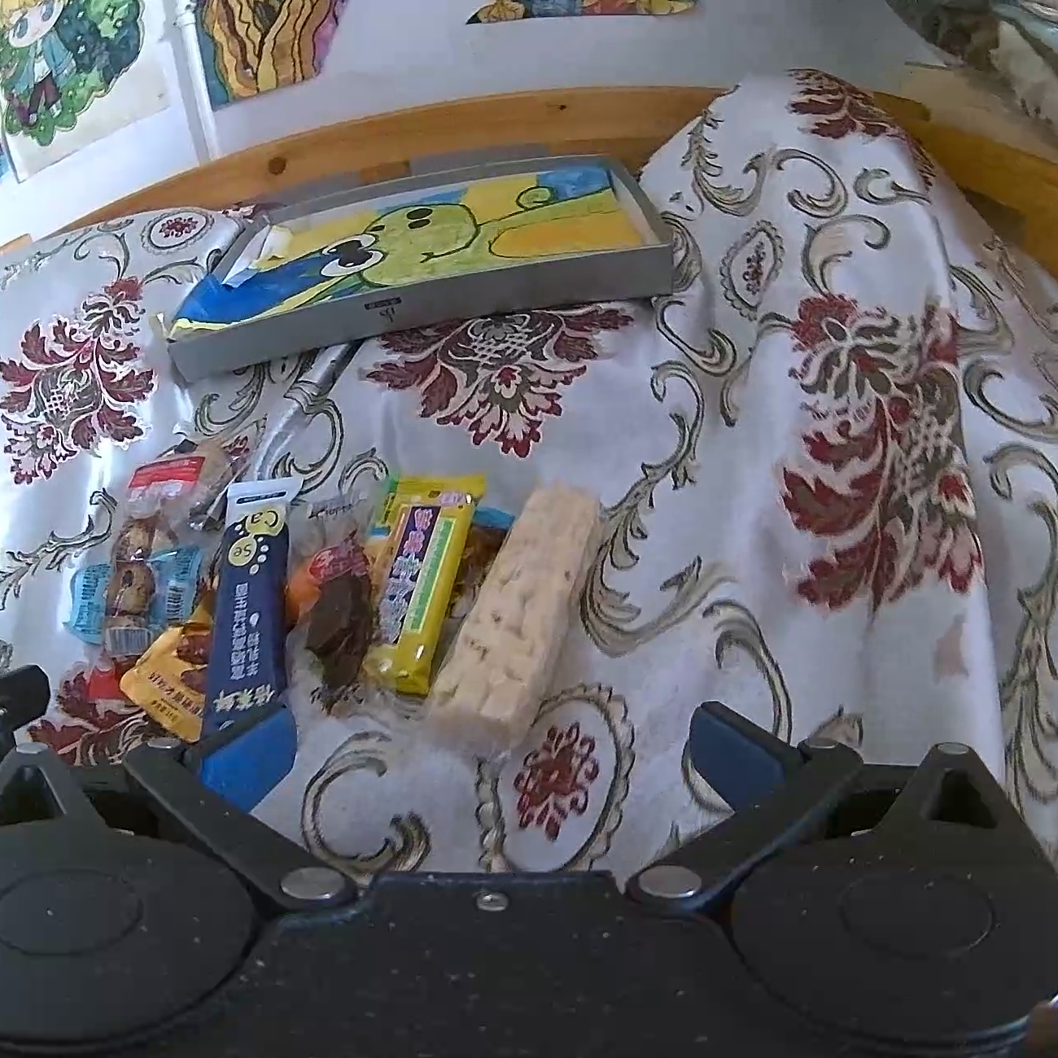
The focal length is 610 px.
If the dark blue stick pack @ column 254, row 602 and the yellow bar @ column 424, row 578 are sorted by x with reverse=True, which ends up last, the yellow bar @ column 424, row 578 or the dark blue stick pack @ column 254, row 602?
the dark blue stick pack
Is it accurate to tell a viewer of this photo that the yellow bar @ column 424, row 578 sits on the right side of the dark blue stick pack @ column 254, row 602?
yes
